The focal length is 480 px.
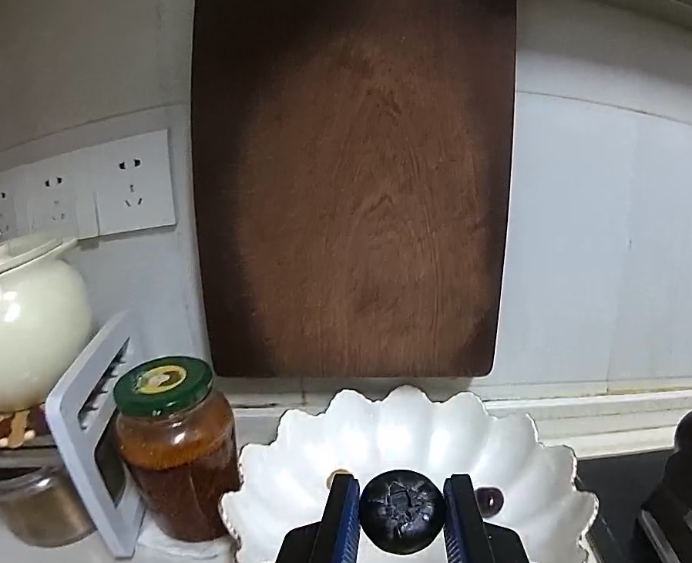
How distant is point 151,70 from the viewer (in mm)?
388

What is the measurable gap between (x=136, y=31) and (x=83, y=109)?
0.297 ft

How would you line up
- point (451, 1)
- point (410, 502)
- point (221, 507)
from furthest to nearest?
point (451, 1), point (221, 507), point (410, 502)

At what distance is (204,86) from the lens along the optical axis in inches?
14.52

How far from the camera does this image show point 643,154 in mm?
393

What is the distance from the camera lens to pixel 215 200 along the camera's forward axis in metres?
0.40

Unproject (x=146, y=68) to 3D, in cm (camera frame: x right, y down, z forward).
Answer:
(-18.8, -20.5, 38.7)

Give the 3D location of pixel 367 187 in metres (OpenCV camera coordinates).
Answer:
(0.016, -0.078, 0.390)

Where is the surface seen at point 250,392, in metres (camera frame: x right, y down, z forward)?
(-0.102, 0.114, 0.487)

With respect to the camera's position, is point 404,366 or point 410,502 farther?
point 404,366

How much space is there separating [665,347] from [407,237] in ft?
1.10

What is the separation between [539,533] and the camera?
12.53 inches

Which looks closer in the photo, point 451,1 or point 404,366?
point 451,1

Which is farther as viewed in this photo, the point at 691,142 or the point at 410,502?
the point at 691,142

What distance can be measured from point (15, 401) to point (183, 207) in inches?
9.07

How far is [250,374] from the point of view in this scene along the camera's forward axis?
1.455 ft

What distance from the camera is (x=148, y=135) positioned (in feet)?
1.32

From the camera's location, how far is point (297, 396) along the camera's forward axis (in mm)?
488

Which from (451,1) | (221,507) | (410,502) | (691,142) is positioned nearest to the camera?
(410,502)

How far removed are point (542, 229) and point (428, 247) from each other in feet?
0.39

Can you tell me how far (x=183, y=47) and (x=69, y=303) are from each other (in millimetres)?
245

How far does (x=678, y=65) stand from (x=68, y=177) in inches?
24.21

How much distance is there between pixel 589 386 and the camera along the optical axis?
0.47 metres
